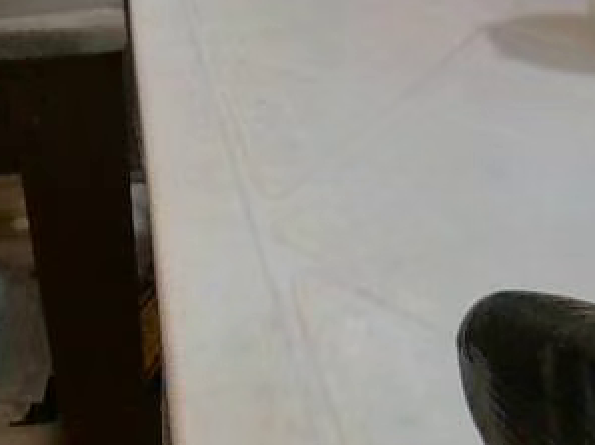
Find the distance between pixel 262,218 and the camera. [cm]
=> 23.1 centimeters.
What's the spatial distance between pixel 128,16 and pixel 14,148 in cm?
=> 9.0 centimeters.
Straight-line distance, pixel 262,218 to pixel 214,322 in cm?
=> 4.6 centimeters.
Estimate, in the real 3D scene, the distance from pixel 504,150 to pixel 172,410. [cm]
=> 14.8 centimeters.
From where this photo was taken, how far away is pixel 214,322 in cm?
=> 19.4 centimeters.
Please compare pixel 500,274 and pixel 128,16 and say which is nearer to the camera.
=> Pixel 500,274.
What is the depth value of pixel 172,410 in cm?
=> 17.5 centimeters.
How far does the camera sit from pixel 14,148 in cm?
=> 41.1 centimeters.
